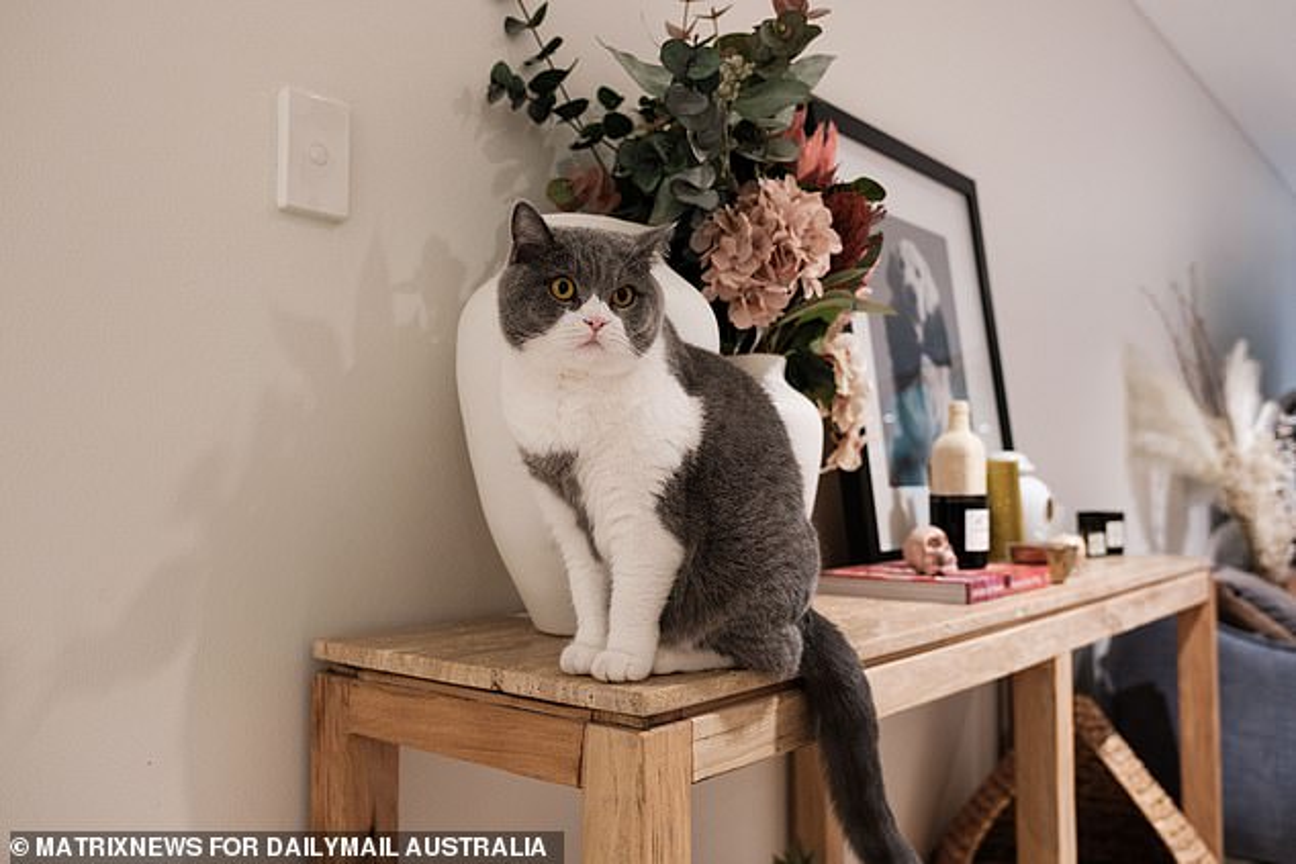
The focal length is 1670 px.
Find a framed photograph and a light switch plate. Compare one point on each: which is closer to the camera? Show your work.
Framed photograph: at (918, 331), depth ≈ 267.1 cm
Light switch plate: at (313, 154), depth ≈ 180.3 cm
Compare the depths: 180.3 < 267.1
Closer: light switch plate
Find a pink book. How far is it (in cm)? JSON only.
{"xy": [933, 585], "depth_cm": 217.4}
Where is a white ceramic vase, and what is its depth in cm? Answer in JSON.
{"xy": [501, 450], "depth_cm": 179.7}
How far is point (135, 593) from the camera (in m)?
1.685
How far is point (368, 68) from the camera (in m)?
1.870
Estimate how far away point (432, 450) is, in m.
1.933
